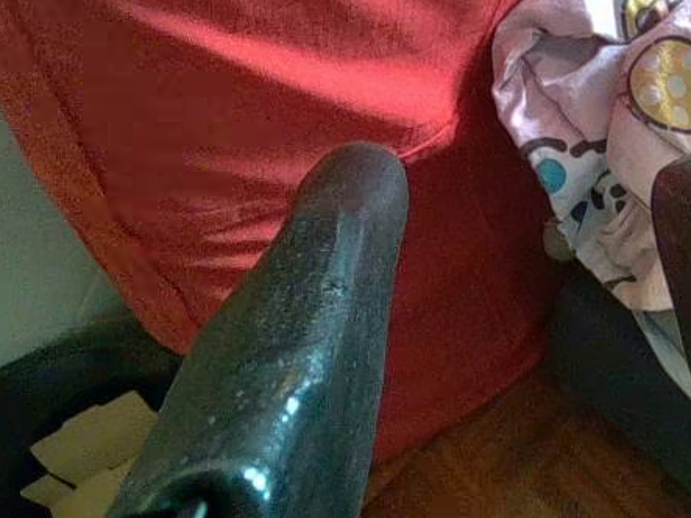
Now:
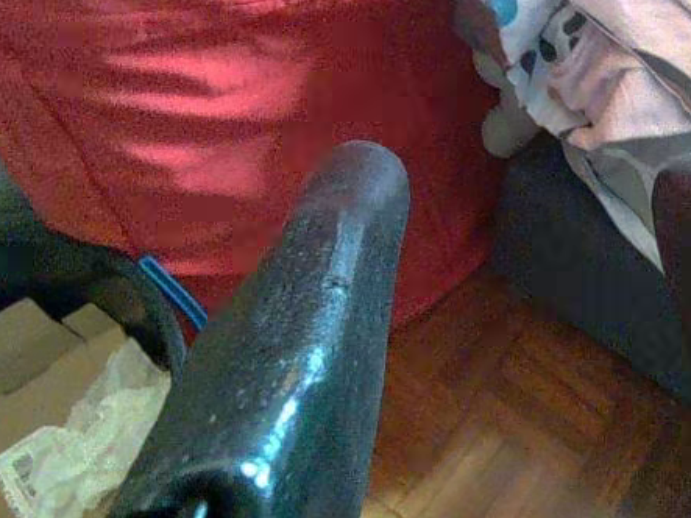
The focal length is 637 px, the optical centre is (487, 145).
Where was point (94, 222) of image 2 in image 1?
[189, 345]
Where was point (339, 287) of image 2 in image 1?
on the gripper
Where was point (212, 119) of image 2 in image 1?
hidden
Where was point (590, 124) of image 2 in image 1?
[634, 278]
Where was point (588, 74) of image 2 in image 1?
[632, 237]
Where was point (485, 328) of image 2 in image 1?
[538, 427]
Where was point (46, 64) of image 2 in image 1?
[158, 244]
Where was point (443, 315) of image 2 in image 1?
[498, 411]
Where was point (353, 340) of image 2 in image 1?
on the gripper
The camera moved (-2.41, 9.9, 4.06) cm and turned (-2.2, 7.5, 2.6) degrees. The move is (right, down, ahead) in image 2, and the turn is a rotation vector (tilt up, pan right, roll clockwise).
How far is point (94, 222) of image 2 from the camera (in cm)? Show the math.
Match in image 1: (189, 345)
Lens distortion: small
With the camera's turn undone = (189, 345) rotated by (2.2, -7.5, -2.6) degrees = (94, 348)
Disparity in y = 348 − 222 = 126 px
Pixels from centre = 348 − 145 = 203 px
Depth = (focal length × move down − pixels from centre × move ahead) / disparity = (637 × 9.9 − 203 × 4.06) / 126 = (6306.3 − 824.18) / 126 = 5482.12 / 126 = 43.5 cm
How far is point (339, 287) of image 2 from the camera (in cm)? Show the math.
Match in image 1: it moves with the camera, so can't triangulate
Depth by eye ≈ 6.5 cm
